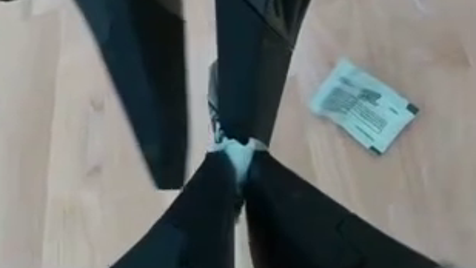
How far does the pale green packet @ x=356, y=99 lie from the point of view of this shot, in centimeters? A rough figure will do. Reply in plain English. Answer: Along the camera's viewing axis, the pale green packet @ x=356, y=99 is 28 cm out.
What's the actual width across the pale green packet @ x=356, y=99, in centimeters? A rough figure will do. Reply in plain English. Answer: The breadth of the pale green packet @ x=356, y=99 is about 3 cm.
